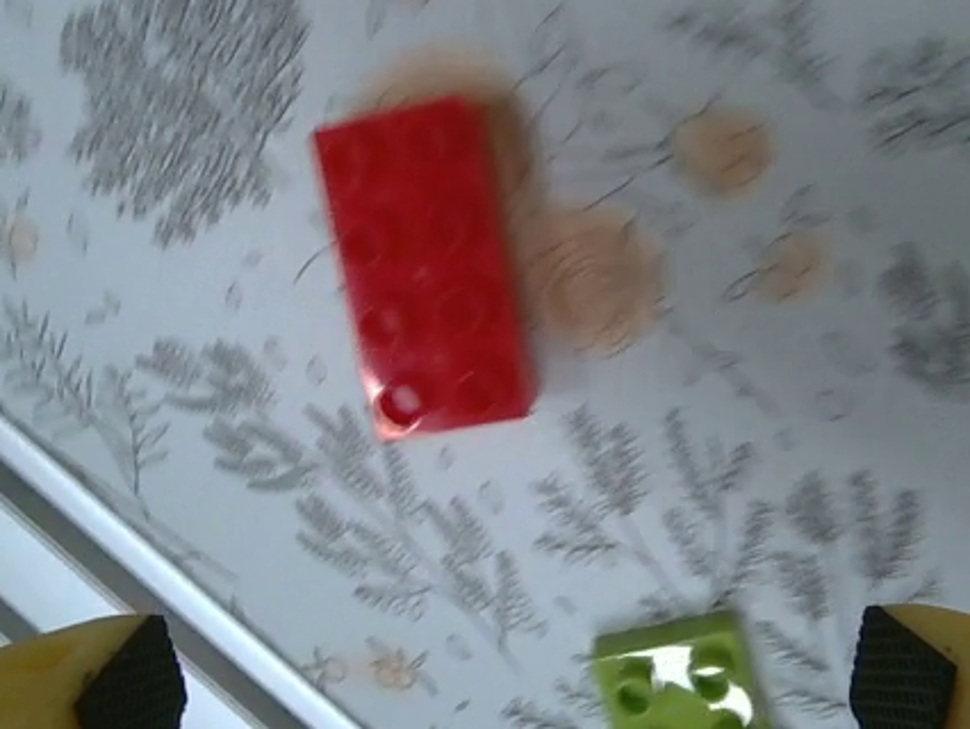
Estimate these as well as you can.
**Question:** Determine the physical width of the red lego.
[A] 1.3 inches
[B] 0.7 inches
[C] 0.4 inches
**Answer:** [A]

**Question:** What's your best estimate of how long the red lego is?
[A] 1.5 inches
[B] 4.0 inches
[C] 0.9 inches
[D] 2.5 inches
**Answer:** [D]

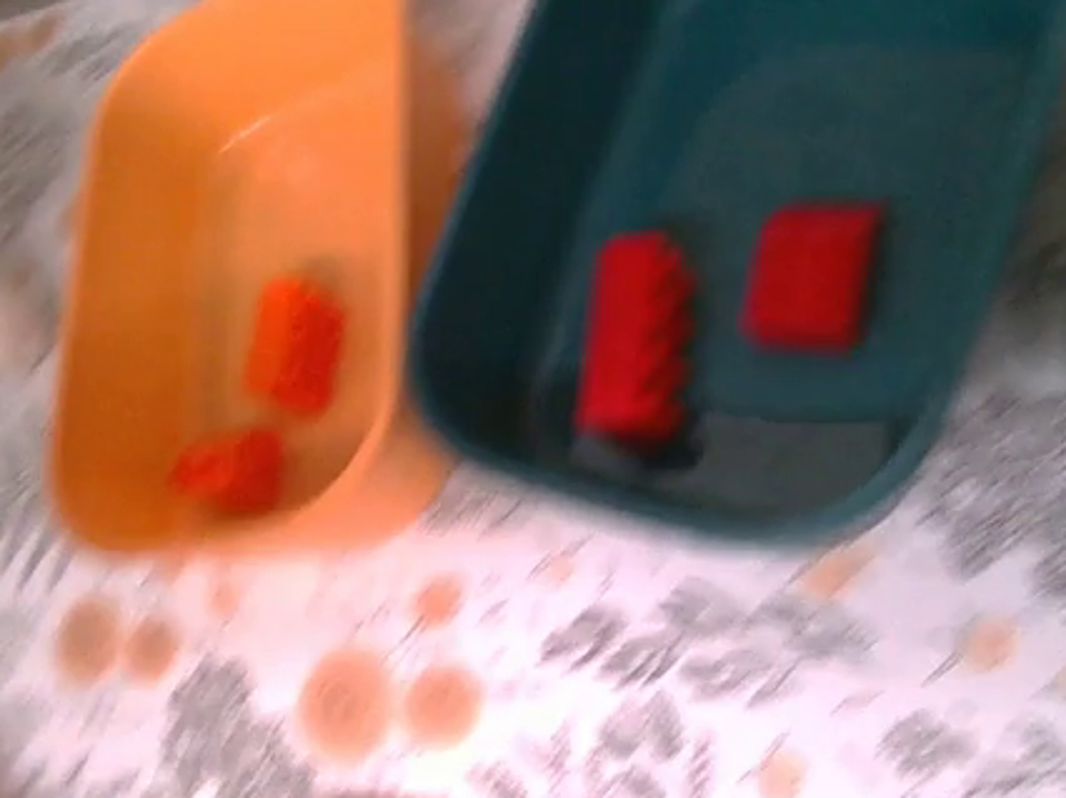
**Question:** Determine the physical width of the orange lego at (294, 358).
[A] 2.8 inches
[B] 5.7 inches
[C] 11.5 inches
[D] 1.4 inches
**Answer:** [D]

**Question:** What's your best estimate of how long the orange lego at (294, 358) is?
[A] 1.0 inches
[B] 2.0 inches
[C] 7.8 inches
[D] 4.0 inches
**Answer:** [B]

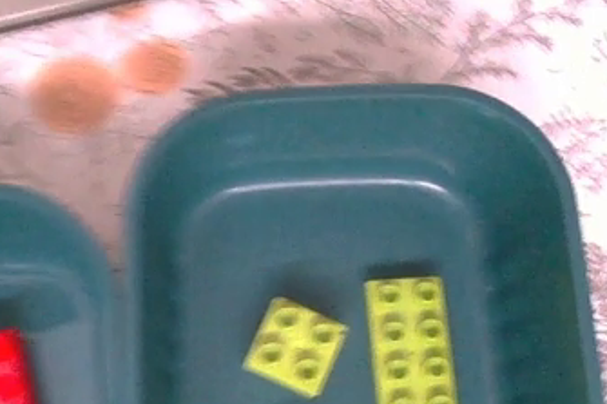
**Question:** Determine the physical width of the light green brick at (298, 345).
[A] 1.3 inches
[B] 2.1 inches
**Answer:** [A]

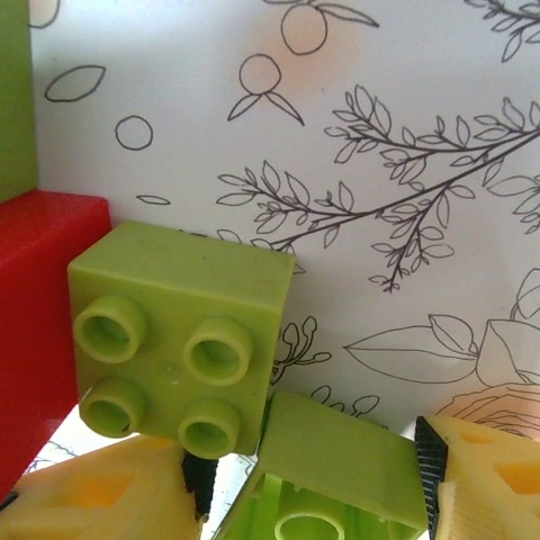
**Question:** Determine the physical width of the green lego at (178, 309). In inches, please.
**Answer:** 1.2 inches

